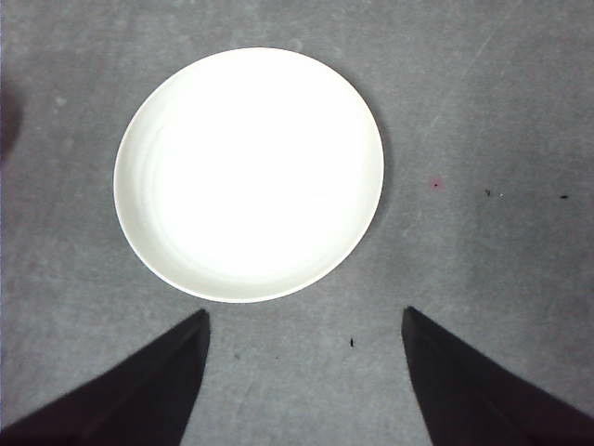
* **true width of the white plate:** 20.0 centimeters
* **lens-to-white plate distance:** 33.2 centimeters
